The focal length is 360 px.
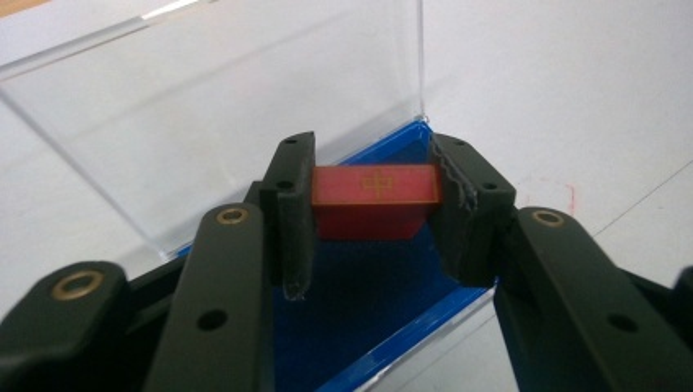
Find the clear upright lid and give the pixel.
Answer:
[221,106]

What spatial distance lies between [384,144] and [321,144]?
1.47 inches

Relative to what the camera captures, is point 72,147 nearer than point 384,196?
No

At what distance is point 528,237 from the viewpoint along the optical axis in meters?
0.071

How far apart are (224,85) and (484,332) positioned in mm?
185

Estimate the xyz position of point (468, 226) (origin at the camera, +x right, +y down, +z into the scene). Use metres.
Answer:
(0.029, 0.007, 0.084)

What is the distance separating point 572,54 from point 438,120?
0.343 feet

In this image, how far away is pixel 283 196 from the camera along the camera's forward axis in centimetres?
8.1

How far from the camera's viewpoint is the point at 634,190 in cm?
18.3

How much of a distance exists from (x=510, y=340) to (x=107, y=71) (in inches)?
9.40

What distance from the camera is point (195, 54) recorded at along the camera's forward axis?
0.210m

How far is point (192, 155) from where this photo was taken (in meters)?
0.184

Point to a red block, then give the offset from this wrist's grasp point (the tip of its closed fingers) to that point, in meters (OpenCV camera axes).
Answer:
(376, 200), offset (0.004, 0.006, -0.008)

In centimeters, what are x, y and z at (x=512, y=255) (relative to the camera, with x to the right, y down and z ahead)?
(3.6, 1.3, 7.8)

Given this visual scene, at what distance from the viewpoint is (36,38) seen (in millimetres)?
209

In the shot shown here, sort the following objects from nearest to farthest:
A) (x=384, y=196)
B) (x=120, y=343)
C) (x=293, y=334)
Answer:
(x=120, y=343) → (x=384, y=196) → (x=293, y=334)

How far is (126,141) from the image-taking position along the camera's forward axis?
0.185 metres

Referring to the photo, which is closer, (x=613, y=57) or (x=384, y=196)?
(x=384, y=196)

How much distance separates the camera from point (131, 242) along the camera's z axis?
0.164 meters
